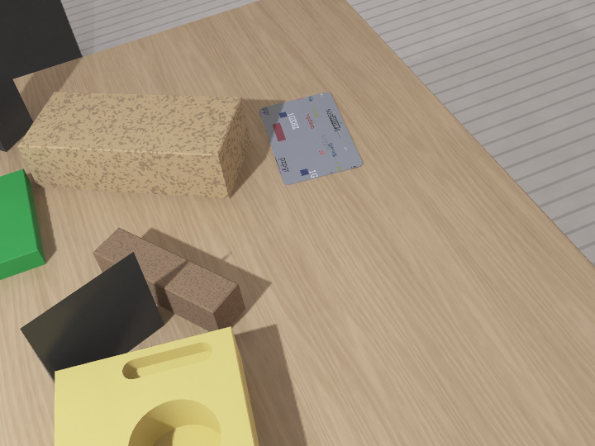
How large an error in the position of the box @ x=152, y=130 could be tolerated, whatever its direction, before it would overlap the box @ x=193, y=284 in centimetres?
5
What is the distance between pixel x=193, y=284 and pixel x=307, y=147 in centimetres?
15
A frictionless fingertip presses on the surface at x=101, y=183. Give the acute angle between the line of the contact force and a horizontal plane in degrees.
0
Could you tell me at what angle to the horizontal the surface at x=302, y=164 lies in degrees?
0
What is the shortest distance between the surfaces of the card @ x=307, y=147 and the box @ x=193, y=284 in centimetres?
9
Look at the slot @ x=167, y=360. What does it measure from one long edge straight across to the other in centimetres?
1
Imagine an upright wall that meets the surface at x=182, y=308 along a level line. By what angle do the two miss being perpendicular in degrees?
90
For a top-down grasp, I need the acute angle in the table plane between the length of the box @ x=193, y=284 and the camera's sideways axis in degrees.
34
